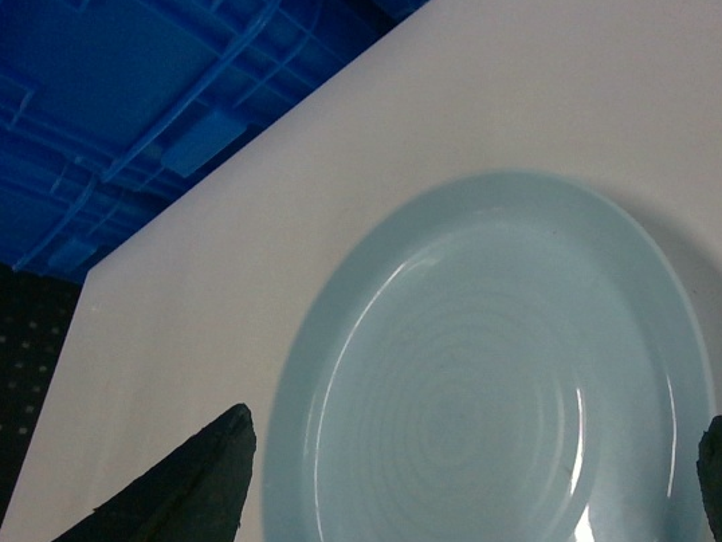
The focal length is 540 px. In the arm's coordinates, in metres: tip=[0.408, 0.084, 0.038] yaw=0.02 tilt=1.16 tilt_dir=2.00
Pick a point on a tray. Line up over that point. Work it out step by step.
Tray: pixel (489, 400)
Spot straight below the gripper: (635, 478)
Gap right in the picture ≈ -0.046 m
Gap up in the picture ≈ 0.031 m
Picture right, in the arm's axes = (cos(yaw), sin(yaw)) = (cos(0.02), sin(0.02)) = (1.000, 0.020)
Picture up, in the arm's axes = (-sin(yaw), cos(yaw)) = (-0.020, 1.000)
Move = gap right × picture right + gap up × picture up = -0.046 × (1.000, 0.020) + 0.031 × (-0.020, 1.000) = (-0.047, 0.030) m
New position = tip + move = (0.408, 0.084) + (-0.047, 0.030) = (0.361, 0.114) m
Distance to move = √((-0.047)² + 0.030²) = 0.056 m
Lined up to begin with (within 0.02 m)? 0.056 ≥ 0.02, so no
